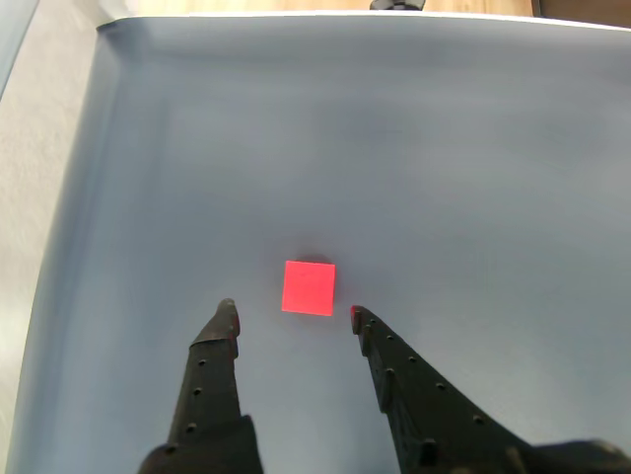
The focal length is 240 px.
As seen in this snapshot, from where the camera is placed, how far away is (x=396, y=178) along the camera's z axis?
181 mm

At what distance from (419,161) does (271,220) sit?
0.392ft

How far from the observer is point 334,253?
17.9cm

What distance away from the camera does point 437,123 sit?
0.600 feet

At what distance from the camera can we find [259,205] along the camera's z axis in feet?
0.61

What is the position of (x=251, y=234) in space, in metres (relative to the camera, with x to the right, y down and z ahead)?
(-0.043, -0.002, 0.184)

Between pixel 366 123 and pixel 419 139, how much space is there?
42mm

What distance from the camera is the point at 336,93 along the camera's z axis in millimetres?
189

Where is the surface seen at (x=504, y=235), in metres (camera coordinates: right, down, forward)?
(0.140, -0.001, 0.173)

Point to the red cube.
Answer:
[308, 286]

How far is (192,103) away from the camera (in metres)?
0.20

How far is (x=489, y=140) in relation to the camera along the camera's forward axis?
0.18 m

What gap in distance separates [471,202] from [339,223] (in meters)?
0.10

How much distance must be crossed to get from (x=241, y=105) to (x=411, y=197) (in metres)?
0.15

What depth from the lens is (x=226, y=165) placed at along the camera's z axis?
19.0 cm
